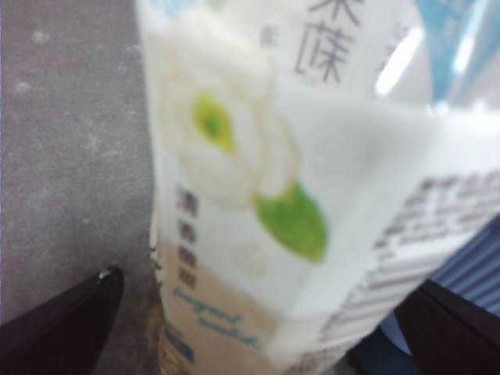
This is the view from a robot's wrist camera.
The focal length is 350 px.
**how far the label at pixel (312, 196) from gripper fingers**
5.2 cm.

